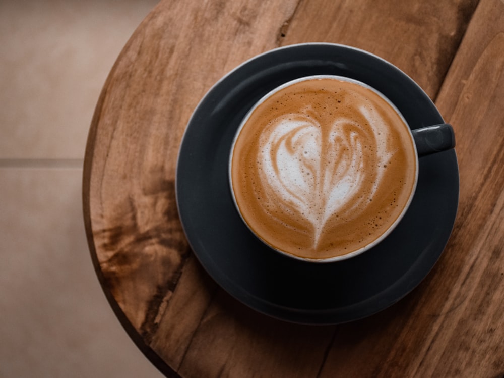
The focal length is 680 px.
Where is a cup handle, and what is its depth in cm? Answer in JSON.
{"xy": [434, 139], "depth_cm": 33.9}
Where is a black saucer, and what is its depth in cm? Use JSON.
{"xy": [282, 271], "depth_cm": 37.1}
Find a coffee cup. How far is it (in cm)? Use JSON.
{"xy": [327, 167], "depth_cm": 33.8}
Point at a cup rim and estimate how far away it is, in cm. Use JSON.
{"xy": [355, 251], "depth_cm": 33.8}
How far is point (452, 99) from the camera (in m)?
0.389
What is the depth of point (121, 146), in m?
0.383
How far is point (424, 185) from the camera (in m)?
0.369
